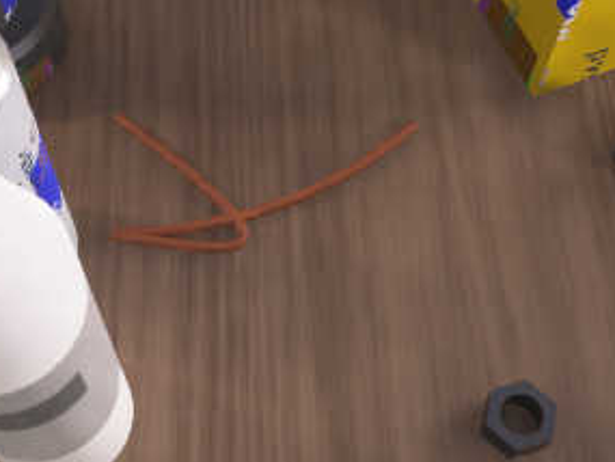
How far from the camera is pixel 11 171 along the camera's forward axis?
0.342 m

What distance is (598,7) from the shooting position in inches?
17.12

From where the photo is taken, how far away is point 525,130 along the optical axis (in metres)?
0.473

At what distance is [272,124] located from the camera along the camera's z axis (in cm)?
47.0
